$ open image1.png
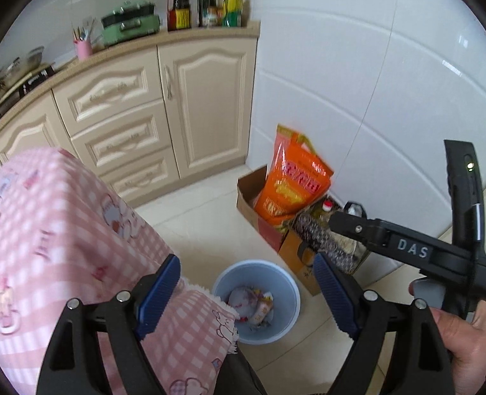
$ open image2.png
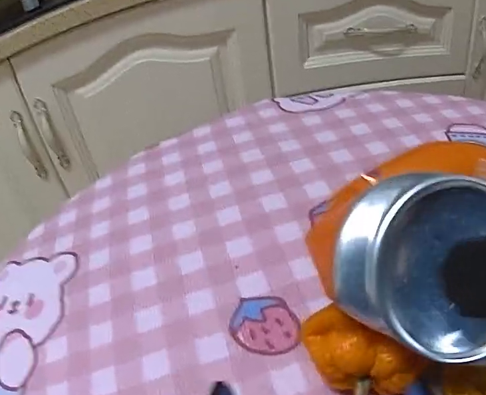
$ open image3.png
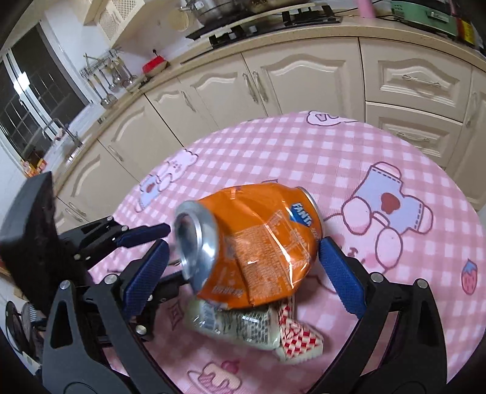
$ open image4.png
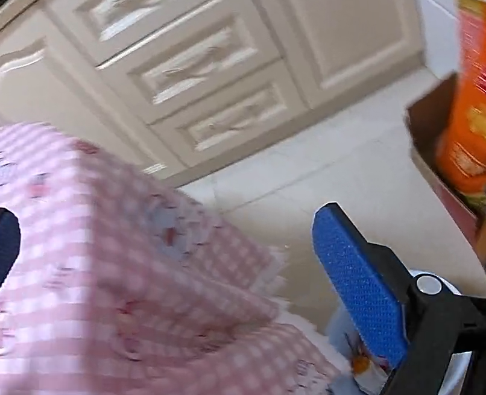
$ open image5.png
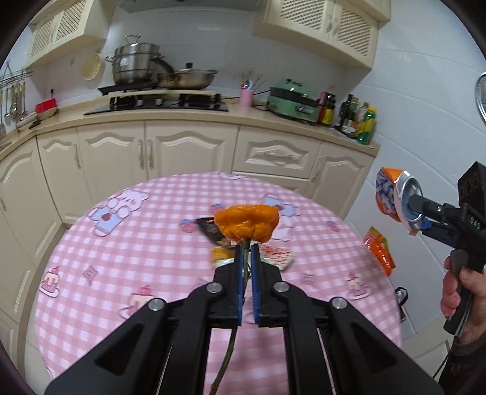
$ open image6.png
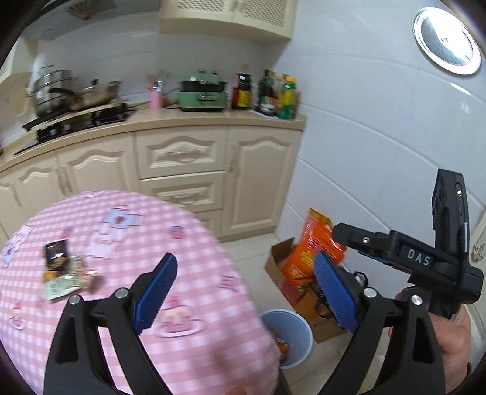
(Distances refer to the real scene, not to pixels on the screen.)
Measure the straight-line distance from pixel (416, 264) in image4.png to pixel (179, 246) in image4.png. approx. 0.642 meters
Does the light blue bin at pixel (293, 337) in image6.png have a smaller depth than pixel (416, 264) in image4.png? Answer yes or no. yes
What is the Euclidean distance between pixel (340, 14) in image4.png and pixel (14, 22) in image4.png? approx. 0.781 meters
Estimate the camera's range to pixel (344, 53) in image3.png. approx. 0.381 meters
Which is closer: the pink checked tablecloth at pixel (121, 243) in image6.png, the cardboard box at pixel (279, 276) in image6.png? the pink checked tablecloth
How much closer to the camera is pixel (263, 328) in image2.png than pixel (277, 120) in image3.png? 0.104 meters
